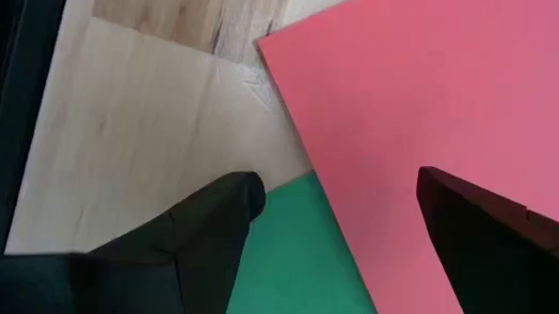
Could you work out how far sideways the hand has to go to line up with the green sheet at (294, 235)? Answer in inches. It's 0.6 in left.
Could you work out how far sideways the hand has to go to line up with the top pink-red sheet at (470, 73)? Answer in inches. It's 1.8 in right.
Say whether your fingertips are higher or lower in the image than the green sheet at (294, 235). The fingertips are higher in the image.
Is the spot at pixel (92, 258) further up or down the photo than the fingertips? The spot at pixel (92, 258) is further down in the photo.
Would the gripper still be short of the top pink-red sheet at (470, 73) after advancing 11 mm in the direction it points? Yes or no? Yes.
